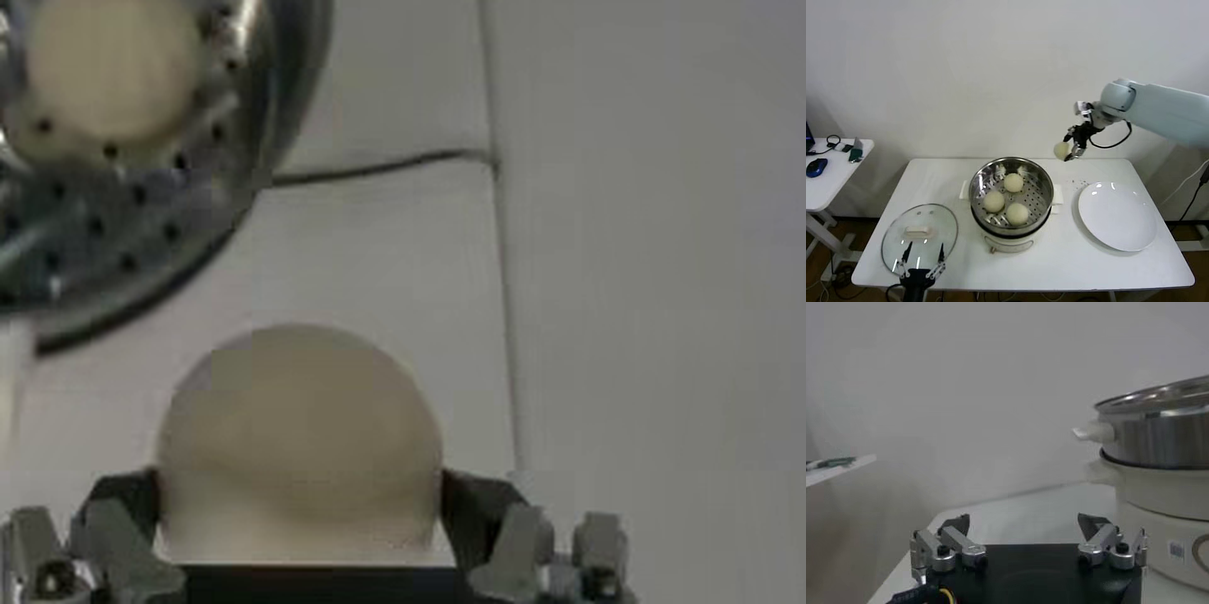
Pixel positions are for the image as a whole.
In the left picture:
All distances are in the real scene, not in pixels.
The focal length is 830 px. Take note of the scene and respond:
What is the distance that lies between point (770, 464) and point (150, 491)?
21.17 inches

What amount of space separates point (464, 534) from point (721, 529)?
0.455m

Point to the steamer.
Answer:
(258, 129)

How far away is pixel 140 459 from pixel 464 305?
0.236 m

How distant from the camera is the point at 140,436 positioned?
46.9 cm

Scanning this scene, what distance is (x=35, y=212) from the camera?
0.335 meters

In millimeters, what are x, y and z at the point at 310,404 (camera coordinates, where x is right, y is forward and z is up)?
(-26, 226, -28)

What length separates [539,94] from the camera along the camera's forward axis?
24.60 inches

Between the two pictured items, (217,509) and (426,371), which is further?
(426,371)

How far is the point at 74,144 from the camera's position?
34.6cm

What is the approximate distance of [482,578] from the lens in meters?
0.163

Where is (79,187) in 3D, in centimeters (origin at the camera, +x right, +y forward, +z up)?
(-14.2, 34.4, 5.0)

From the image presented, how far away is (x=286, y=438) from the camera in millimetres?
220

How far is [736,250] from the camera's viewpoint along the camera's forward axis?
26.38 inches

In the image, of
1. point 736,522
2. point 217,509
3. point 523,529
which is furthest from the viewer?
point 736,522

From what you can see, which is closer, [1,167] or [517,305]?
[1,167]

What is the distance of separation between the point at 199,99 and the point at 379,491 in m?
0.227

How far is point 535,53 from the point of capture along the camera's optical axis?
2.068 feet
